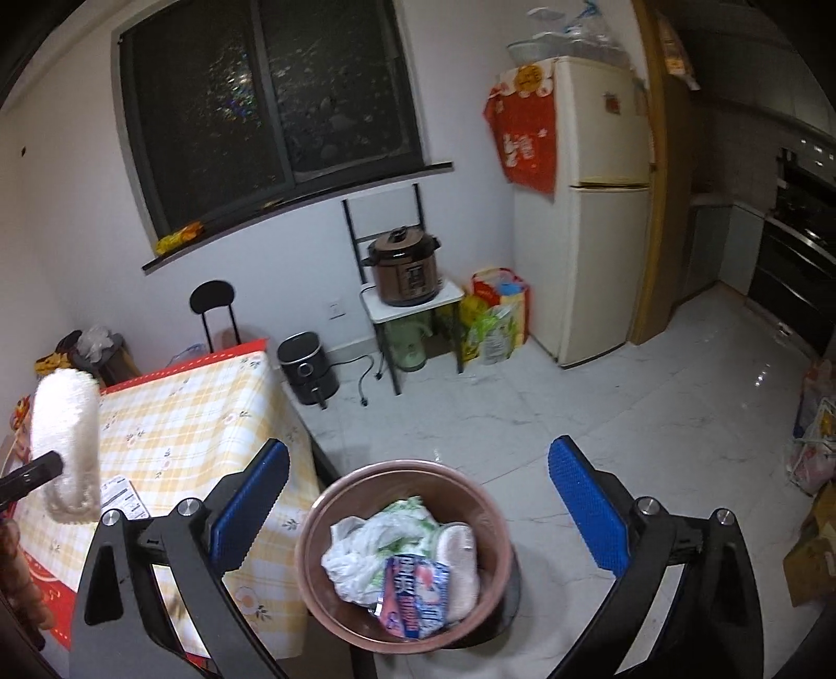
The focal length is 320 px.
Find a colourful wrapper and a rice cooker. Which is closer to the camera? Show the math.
Colourful wrapper: pixel (410, 609), depth ≈ 27.6 cm
Rice cooker: pixel (402, 258), depth ≈ 114.8 cm
Depths: 27.6 < 114.8
Closer to the camera: colourful wrapper
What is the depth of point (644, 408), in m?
1.157
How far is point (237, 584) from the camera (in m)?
0.256
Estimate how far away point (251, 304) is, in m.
1.433
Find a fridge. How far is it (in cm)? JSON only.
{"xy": [581, 241], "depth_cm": 105.4}
